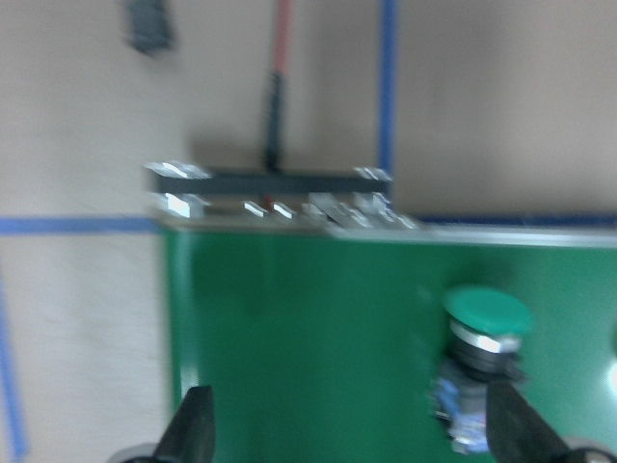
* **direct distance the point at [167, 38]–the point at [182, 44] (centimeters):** 1.5
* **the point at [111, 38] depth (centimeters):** 24.3
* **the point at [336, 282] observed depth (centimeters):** 22.1
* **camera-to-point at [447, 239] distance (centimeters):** 22.8
